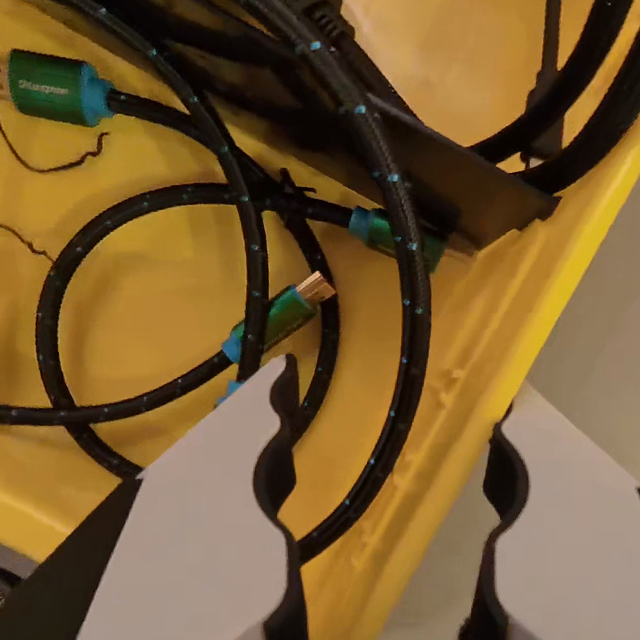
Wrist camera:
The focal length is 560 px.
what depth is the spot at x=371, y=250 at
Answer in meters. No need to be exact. around 0.18 meters
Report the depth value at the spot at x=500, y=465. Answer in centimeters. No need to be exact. around 10 centimeters
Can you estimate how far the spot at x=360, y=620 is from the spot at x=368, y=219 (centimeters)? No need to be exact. around 12 centimeters
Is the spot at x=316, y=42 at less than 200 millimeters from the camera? yes
